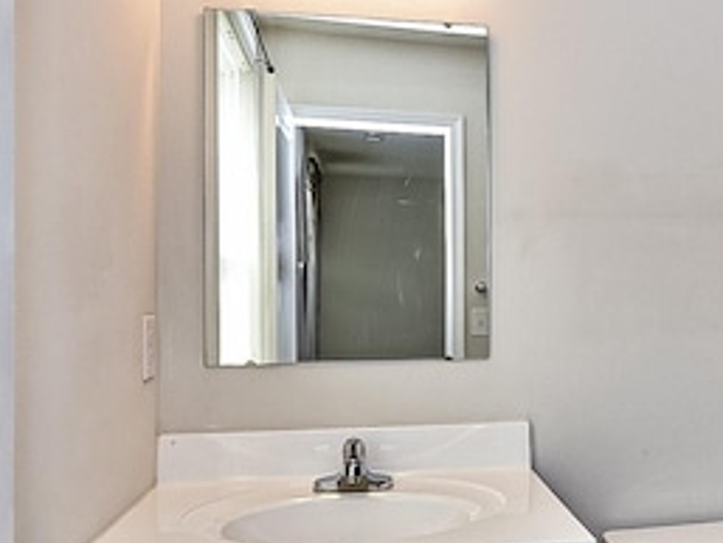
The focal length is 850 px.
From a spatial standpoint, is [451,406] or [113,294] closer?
[113,294]

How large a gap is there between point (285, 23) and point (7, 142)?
1.22m

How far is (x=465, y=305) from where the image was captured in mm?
1933

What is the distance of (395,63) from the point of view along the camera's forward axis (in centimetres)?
194

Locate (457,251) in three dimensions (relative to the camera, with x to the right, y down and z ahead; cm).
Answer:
(23, -4, 194)

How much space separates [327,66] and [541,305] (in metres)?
0.71

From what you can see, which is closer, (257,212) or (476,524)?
(476,524)

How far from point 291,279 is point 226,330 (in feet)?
0.56

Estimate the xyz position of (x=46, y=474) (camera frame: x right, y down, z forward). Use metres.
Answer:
(-0.43, 0.29, 1.33)

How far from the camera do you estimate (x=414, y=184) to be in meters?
1.94

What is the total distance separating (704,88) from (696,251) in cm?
40

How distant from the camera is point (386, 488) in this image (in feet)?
5.80

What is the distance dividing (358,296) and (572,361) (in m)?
0.51

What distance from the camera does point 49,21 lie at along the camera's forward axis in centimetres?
134

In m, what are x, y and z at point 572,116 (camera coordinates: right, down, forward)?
(0.50, -0.36, 1.95)

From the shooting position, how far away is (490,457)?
188 cm

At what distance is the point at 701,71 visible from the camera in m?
1.95

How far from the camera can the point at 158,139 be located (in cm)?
193

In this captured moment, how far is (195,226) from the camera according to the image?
76.3 inches

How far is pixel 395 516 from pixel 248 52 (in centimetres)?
103
